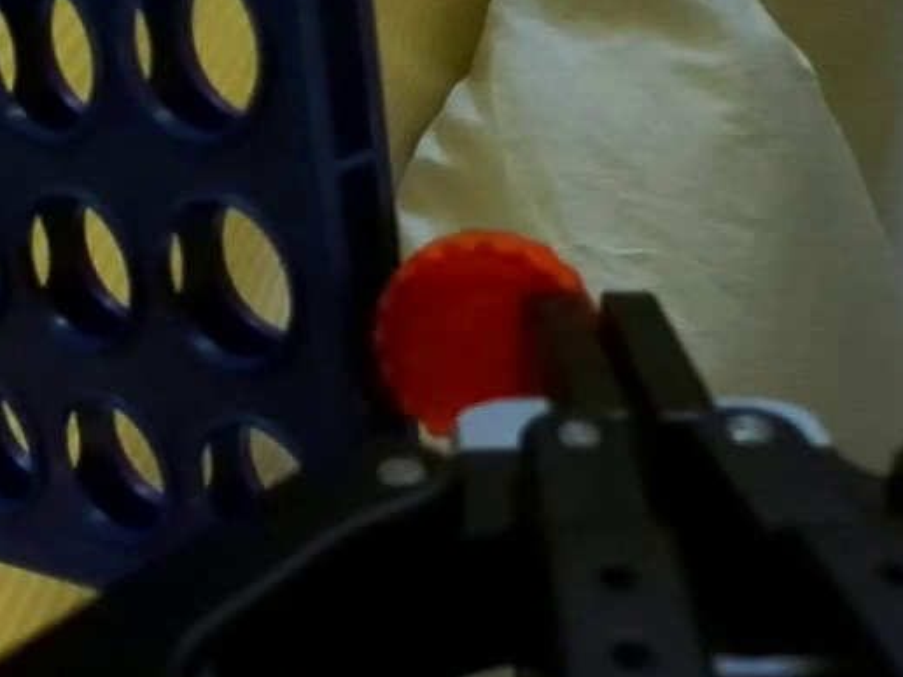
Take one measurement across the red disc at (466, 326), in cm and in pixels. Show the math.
Actual span ≈ 3.0 cm
Edges: (380, 366), (577, 275)
Span in pixels = √((577 - 380)² + (366 - 275)²) = 217 px
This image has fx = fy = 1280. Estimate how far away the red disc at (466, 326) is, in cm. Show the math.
Distance from the camera = focal length × actual span / span in pixels = 1280 × 3.0 / 217 = 17.7 cm
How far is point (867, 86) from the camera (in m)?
1.05
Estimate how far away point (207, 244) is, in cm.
19.6
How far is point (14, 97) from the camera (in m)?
0.20
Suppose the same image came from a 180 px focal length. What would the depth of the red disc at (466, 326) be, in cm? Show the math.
Distance from the camera = focal length × actual span / span in pixels = 180 × 3.0 / 217 = 2.5 cm
